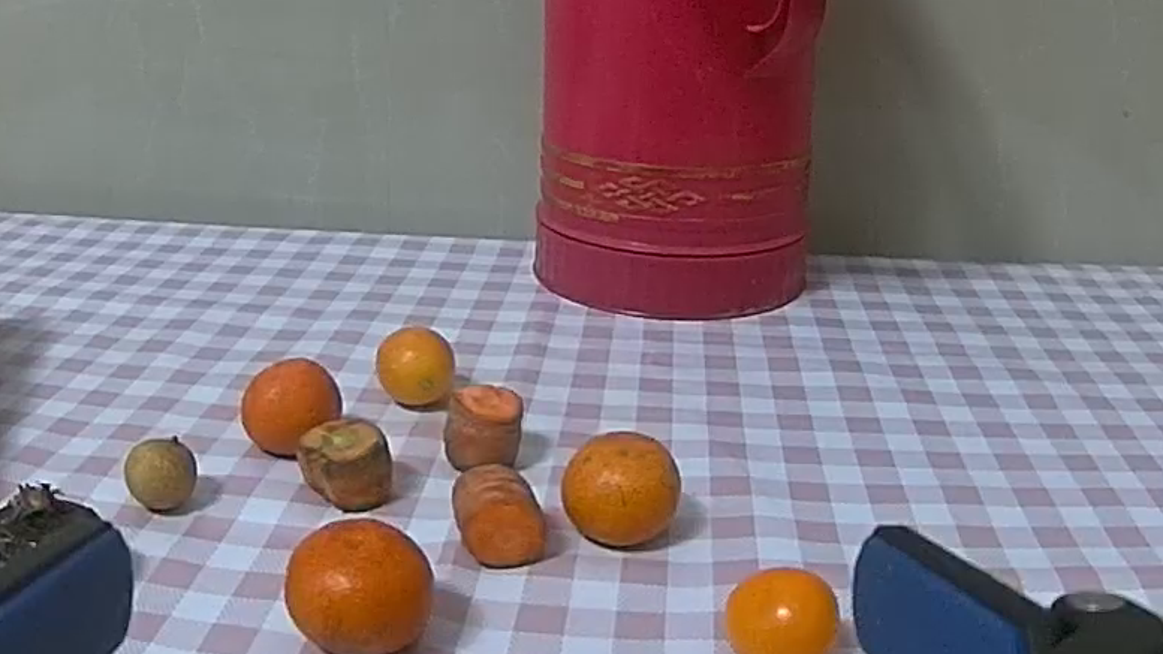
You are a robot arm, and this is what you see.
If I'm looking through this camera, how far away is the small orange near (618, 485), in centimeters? 35.7
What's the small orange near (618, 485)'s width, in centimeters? 3.8
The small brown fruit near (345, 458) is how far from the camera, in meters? 0.384
